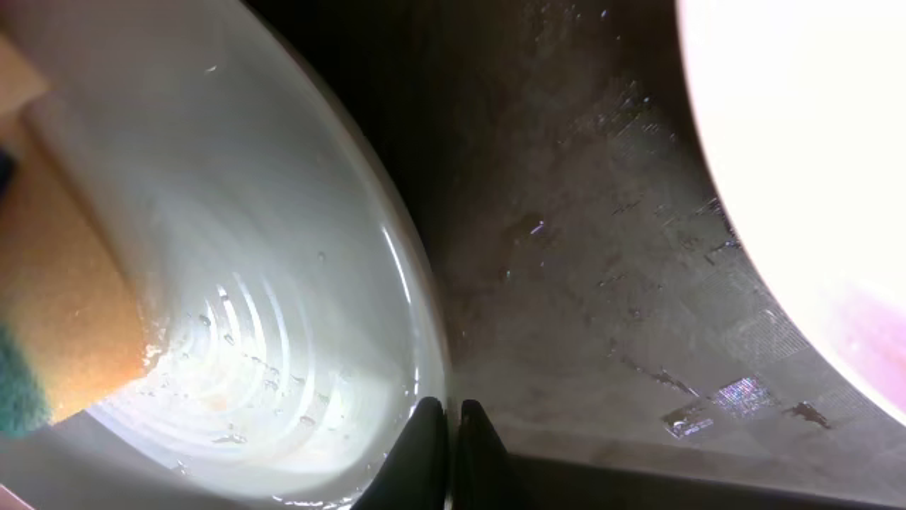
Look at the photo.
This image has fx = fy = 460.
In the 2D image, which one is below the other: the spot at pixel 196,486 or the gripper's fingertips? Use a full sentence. In the 2D image, the spot at pixel 196,486 is below the gripper's fingertips.
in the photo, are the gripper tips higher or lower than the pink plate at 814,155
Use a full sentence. The gripper tips are lower in the photo.
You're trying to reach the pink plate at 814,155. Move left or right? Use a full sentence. The pink plate at 814,155 lies to the gripper's right.
